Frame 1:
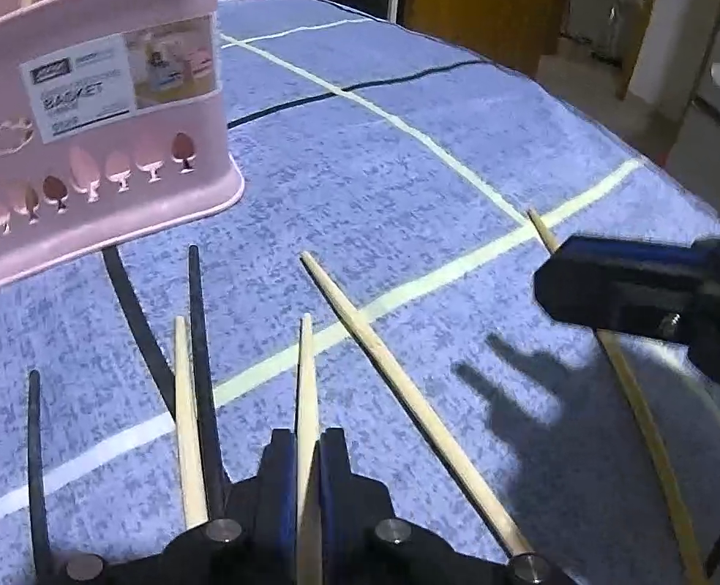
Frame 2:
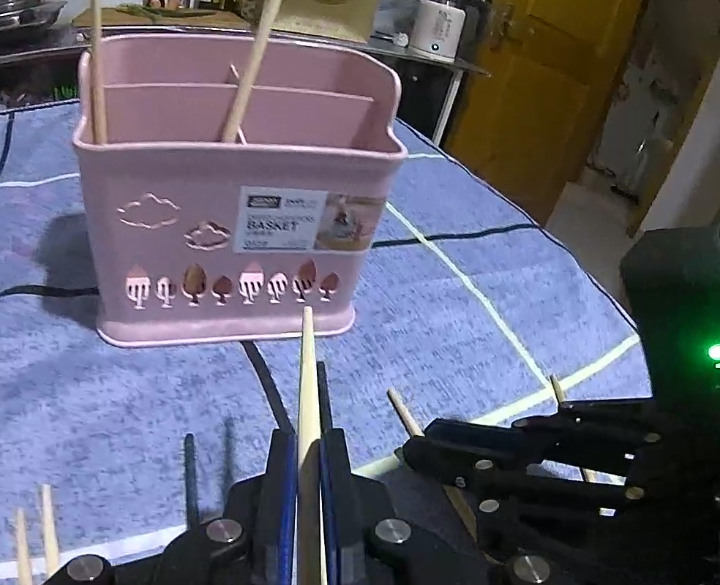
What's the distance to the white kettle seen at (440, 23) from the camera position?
Approximately 113.7 cm
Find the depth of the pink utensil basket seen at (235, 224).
Approximately 19.0 cm
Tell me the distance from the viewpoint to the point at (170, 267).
Approximately 19.4 cm
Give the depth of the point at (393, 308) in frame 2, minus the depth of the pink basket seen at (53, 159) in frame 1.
14.5 cm
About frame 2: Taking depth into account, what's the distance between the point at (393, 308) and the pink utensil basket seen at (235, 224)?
Approximately 12.5 cm
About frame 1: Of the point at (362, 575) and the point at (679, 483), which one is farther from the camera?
The point at (679, 483)
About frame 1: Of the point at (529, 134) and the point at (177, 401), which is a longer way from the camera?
The point at (529, 134)
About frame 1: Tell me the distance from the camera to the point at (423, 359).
Approximately 14.8 cm
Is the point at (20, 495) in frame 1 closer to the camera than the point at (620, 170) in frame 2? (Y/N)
Y
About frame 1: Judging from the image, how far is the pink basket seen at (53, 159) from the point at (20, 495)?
Approximately 12.2 cm
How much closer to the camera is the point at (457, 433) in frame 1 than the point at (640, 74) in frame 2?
273.9 cm
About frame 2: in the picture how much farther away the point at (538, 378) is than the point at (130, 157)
Approximately 12.1 cm
